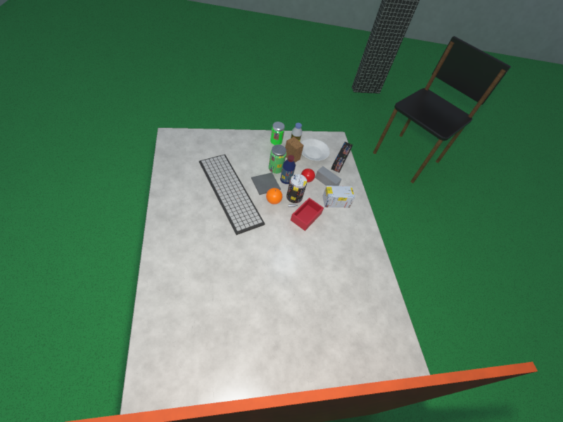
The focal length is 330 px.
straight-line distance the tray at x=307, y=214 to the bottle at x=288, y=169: 21 centimeters
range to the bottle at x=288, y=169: 145 centimeters
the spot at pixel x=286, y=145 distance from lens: 158 centimeters
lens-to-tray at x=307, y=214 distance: 144 centimeters
